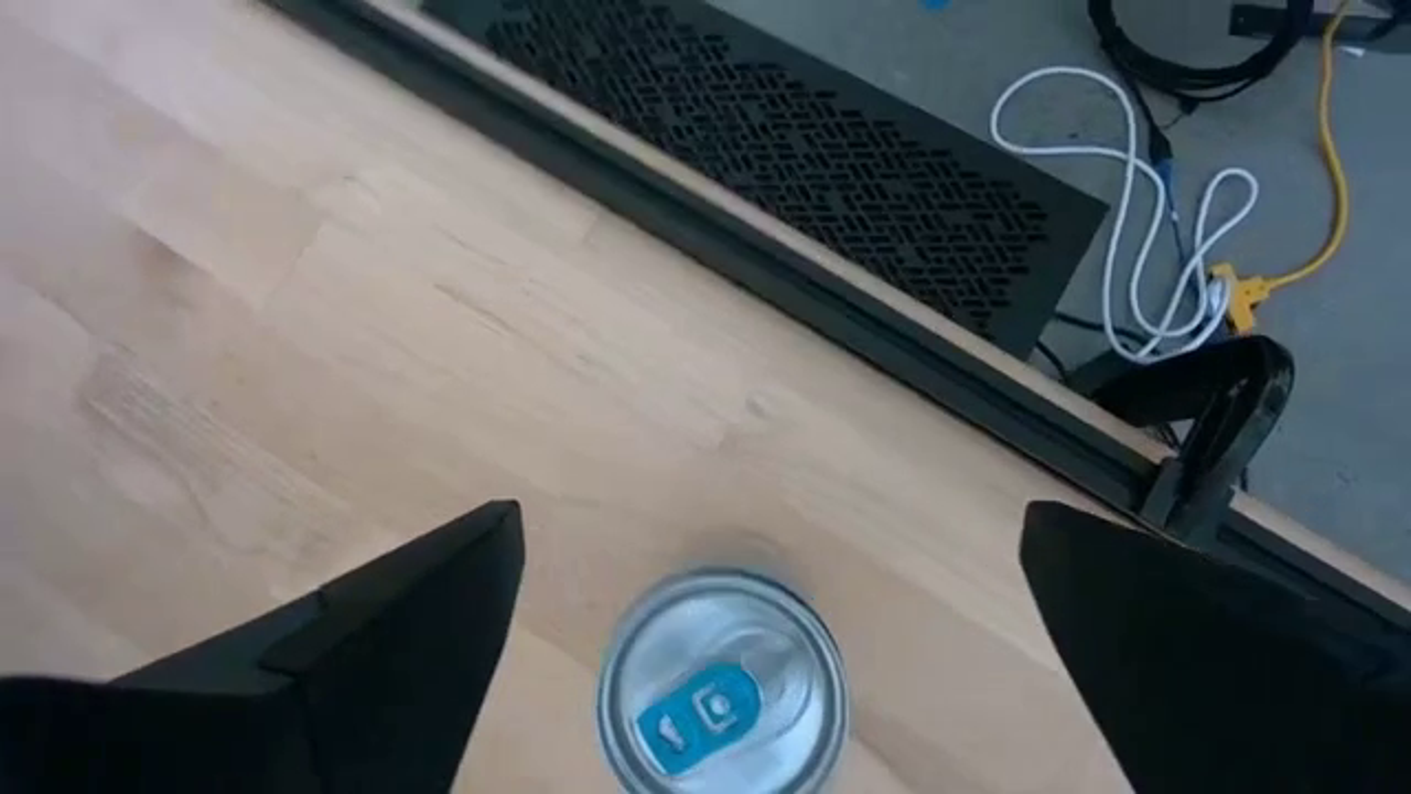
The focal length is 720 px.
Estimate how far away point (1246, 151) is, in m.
1.056
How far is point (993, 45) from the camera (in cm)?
109.2
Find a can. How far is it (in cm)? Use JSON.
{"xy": [722, 682], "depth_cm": 14.2}
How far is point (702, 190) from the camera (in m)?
0.274
